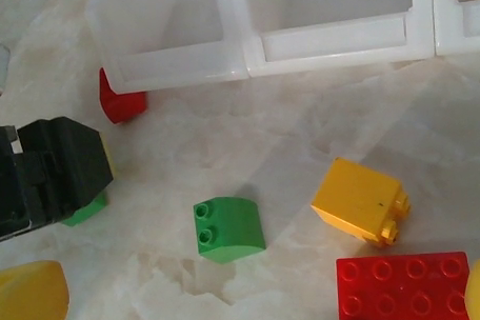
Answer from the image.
For someone standing across from the camera and looking straight back at it, is the long red brick located at [404, 288] to the right or left of the green curved brick located at [232, 230]?
left

For someone opposite the camera, to bring the long red brick located at [404, 288] closer to the green curved brick located at [232, 230], should I say move it to your right or left?
right

